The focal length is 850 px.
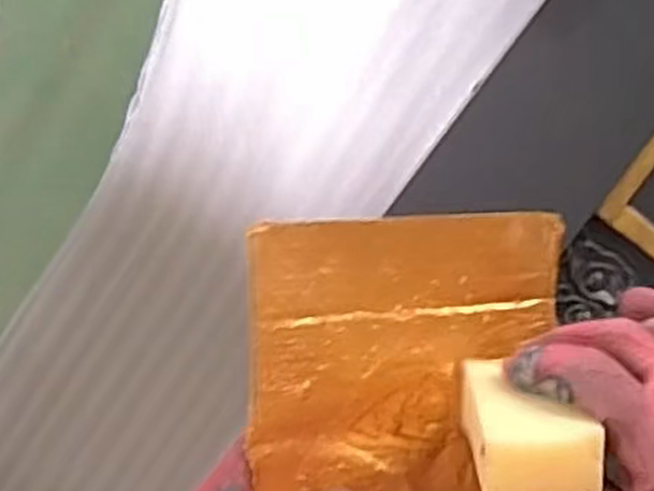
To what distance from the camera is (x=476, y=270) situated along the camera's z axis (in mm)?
367

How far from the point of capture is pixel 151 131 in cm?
108.6

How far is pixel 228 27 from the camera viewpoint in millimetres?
947

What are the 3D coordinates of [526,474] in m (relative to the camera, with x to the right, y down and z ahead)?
(0.068, 0.078, 0.290)

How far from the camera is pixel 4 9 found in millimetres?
1175

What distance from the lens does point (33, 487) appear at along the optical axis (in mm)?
1197

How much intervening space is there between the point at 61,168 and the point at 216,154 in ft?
0.897

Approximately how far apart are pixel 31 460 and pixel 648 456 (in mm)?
1077

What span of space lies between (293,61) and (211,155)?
0.183 m

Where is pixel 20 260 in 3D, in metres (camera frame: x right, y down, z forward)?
(-0.431, 0.021, 1.194)

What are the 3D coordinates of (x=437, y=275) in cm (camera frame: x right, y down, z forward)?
(4.7, 1.3, 36.3)

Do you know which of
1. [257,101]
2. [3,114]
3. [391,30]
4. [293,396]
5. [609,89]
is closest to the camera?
[293,396]

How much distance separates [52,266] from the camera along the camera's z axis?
1187mm

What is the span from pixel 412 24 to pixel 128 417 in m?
0.671

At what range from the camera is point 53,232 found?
1.208 m

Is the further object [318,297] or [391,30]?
[391,30]

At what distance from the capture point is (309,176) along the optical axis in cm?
104.0

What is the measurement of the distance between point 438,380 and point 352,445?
46 millimetres

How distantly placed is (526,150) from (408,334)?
0.254m

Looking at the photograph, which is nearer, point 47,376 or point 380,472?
point 380,472

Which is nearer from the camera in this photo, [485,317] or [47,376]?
[485,317]

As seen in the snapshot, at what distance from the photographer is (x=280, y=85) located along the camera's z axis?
0.973 metres

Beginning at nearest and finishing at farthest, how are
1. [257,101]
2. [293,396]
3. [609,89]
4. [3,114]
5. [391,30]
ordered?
1. [293,396]
2. [609,89]
3. [391,30]
4. [257,101]
5. [3,114]
